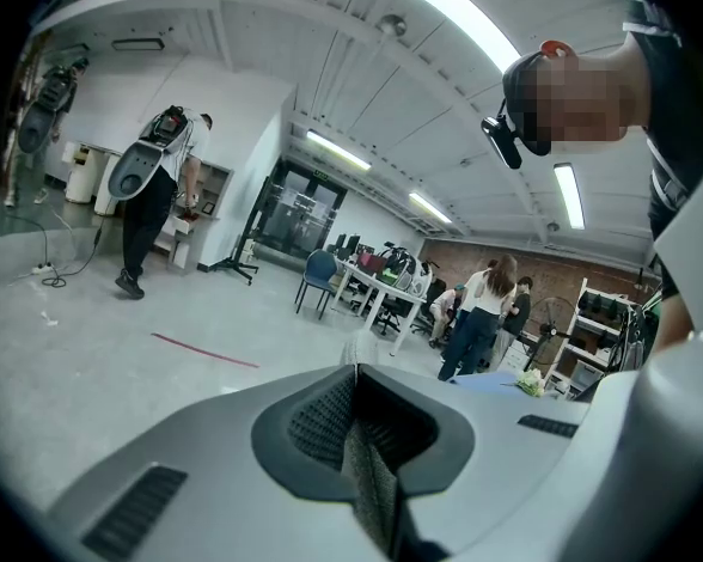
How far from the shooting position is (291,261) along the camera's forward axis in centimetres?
509.4

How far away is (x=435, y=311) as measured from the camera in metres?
3.224

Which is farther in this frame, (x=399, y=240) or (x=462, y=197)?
(x=399, y=240)

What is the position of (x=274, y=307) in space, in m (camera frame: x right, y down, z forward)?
(-0.943, 0.331, 2.117)

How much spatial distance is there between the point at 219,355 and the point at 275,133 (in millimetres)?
3198

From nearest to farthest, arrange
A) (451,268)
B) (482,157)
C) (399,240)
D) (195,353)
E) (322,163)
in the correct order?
(195,353) → (482,157) → (322,163) → (451,268) → (399,240)

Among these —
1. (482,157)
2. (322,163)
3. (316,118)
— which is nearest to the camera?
(482,157)

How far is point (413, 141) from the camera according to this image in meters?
2.397

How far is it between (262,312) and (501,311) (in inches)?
107.38

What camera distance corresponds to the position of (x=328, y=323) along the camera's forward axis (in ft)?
7.754

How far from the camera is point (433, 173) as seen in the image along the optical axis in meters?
3.019

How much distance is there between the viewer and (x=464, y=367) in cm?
180.9

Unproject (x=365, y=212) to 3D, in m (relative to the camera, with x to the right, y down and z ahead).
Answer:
(0.406, -2.062, 5.194)

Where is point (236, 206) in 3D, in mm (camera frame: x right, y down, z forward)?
(-1719, -1103, 2325)

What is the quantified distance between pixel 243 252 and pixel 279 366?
264.0 cm

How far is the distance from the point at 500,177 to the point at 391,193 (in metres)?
2.662

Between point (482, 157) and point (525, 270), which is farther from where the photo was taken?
point (525, 270)

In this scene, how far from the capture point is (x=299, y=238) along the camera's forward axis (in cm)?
504.8

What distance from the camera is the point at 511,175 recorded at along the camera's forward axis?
5.845 feet

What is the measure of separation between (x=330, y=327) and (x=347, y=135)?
341.3 cm

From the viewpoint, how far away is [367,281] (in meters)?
2.222

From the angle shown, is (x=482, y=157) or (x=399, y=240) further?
(x=399, y=240)

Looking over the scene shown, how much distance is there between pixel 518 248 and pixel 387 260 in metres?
3.615
